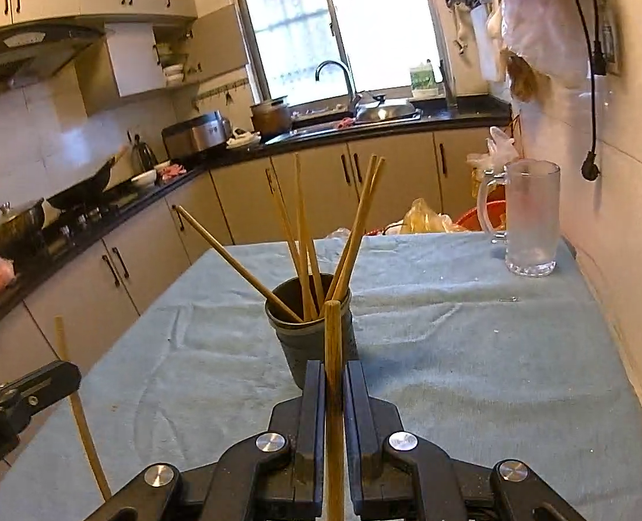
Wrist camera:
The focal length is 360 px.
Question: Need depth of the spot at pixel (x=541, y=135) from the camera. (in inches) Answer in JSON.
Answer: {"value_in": 33.1}

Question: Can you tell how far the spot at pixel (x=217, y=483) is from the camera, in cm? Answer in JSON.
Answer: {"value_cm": 6.1}

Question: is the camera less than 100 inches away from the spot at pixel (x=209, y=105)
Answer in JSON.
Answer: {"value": true}

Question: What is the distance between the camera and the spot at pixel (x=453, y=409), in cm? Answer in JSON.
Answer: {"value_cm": 29.2}

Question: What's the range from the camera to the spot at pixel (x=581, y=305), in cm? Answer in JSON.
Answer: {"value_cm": 35.6}

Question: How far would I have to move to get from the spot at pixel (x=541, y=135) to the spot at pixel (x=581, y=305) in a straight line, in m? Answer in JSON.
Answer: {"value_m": 0.708}

